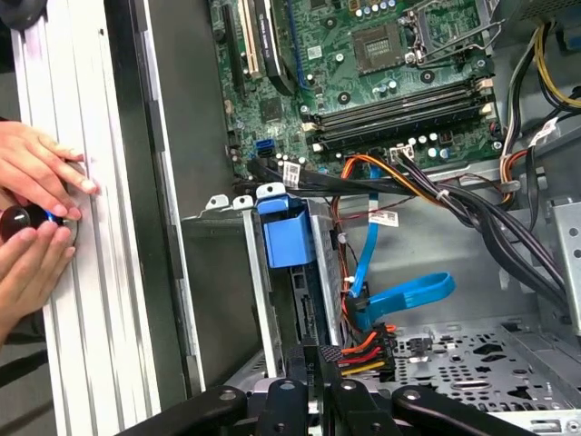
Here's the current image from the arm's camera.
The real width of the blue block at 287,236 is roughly 27 mm.
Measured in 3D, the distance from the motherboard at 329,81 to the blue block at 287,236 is 203 mm.
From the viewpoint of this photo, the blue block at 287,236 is 206 mm away.
